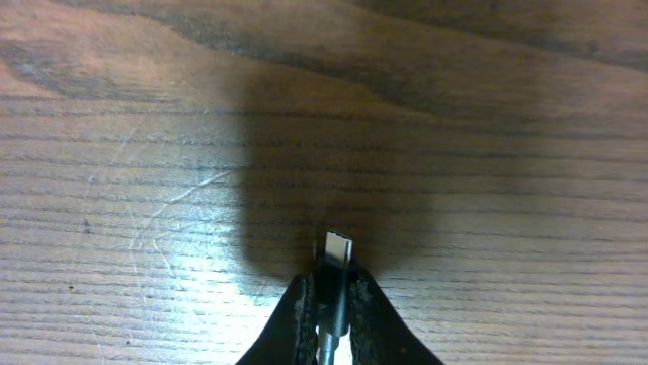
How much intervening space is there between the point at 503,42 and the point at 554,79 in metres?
0.016

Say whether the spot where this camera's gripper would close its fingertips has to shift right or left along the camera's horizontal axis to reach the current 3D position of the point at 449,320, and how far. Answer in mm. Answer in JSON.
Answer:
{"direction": "right", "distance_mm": 39}

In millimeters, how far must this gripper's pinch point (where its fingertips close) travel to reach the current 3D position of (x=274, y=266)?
17

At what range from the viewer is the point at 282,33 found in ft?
0.258

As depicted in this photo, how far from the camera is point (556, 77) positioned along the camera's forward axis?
0.081 meters

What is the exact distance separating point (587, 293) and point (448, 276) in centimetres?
4.3

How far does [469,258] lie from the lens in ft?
0.309

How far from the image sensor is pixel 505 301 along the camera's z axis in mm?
98

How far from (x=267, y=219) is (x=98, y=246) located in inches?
1.96

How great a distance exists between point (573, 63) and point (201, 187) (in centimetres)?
10.0

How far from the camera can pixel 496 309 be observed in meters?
0.099

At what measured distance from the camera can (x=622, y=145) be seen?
0.086 metres

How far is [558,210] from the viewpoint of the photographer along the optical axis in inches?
3.56

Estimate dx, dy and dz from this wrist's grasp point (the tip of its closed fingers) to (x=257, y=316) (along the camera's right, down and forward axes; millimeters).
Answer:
(-19, 6, 5)

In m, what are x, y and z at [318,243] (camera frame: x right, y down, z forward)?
(-0.001, 0.018, 0.093)

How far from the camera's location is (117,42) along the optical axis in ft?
0.260

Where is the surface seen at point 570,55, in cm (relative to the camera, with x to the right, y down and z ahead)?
(6.1, -3.1, 8.0)

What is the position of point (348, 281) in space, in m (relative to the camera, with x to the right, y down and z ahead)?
(0.008, 0.028, 0.091)

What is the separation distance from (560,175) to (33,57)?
0.455 feet

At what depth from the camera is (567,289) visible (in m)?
0.097

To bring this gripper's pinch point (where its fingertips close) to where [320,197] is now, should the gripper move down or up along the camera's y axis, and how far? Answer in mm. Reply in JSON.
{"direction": "up", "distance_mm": 30}

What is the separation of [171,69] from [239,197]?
3.6 cm
